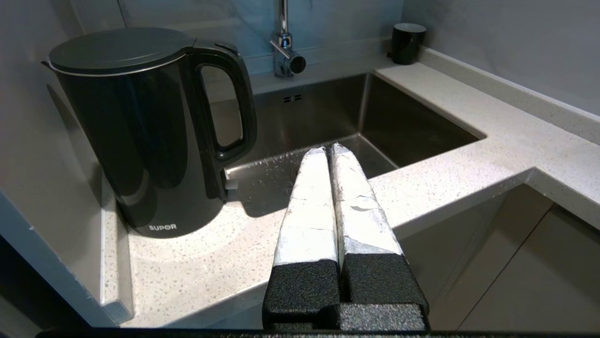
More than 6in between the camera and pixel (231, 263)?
yes

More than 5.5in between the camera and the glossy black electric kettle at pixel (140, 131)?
yes

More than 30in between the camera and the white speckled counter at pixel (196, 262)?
no

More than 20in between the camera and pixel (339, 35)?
yes

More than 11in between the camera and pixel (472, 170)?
yes

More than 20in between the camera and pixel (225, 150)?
no

